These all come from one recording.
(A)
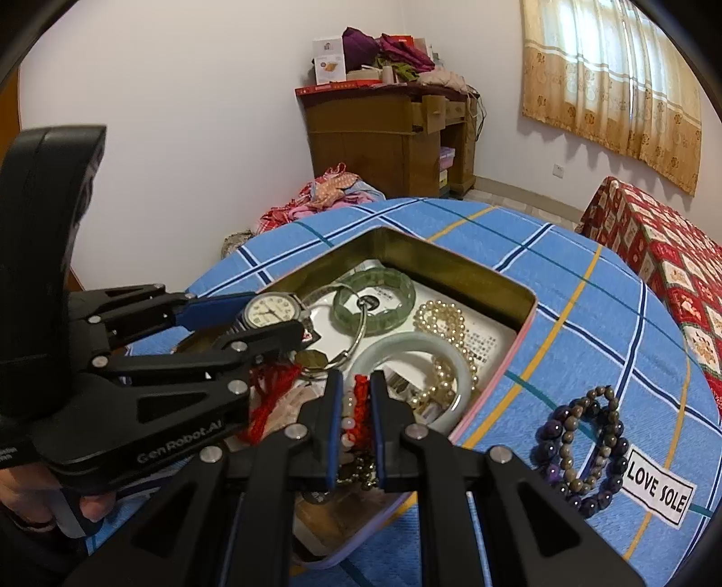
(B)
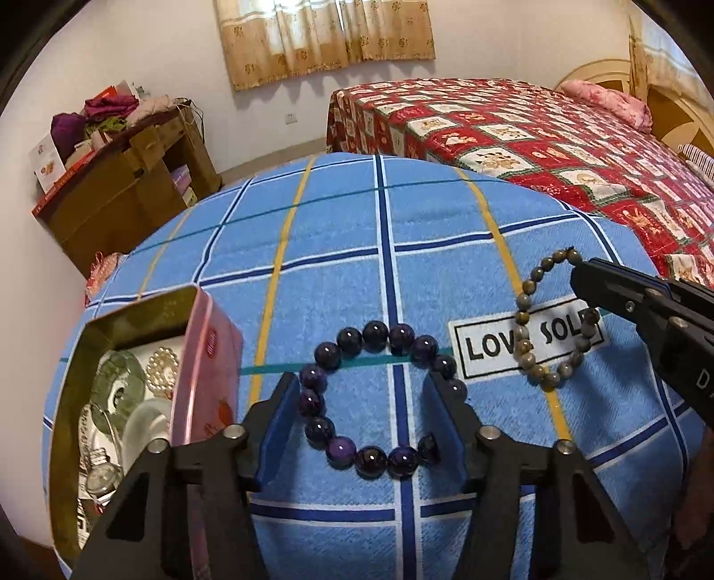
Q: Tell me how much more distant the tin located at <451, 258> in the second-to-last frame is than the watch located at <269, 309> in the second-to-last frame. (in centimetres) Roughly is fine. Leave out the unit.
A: 4
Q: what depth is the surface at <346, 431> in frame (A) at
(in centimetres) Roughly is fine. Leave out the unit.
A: 10
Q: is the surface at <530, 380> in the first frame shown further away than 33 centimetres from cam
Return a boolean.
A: false
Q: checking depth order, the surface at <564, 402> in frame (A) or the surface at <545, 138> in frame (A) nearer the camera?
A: surface at <564, 402> in frame (A)
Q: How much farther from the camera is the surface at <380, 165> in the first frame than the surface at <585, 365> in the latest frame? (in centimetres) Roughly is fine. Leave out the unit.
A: 99
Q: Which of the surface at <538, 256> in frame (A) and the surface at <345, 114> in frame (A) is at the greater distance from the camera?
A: surface at <345, 114> in frame (A)
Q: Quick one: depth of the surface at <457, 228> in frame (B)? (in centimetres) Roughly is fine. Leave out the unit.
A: 18
